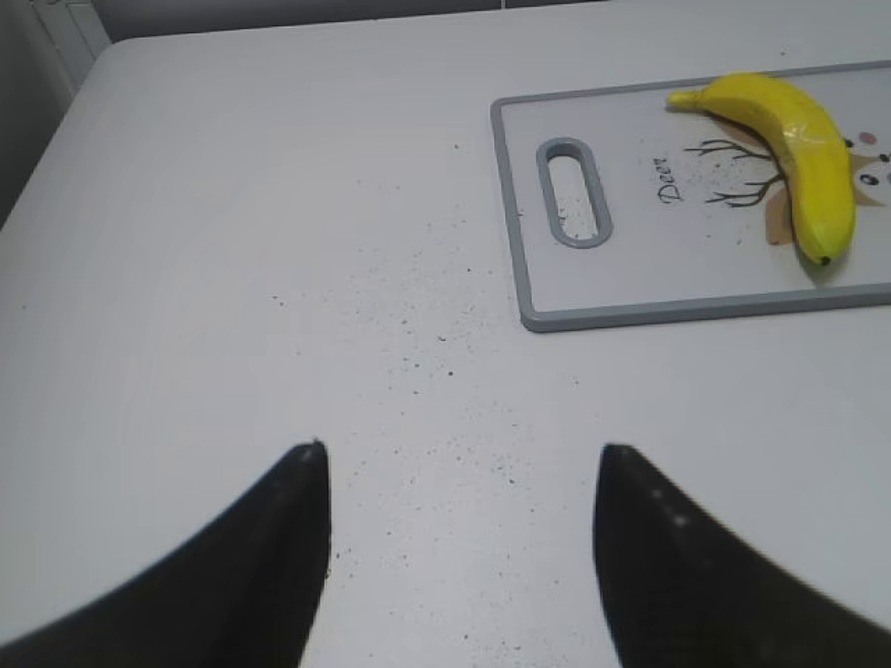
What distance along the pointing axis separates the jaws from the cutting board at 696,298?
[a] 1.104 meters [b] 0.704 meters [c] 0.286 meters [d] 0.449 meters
[c]
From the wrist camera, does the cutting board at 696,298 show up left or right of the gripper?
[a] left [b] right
[b]
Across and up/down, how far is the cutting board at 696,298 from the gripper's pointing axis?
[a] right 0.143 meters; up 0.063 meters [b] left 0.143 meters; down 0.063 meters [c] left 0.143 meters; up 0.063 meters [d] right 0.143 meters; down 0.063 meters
[d]
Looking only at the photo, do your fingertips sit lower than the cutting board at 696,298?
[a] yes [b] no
[a]
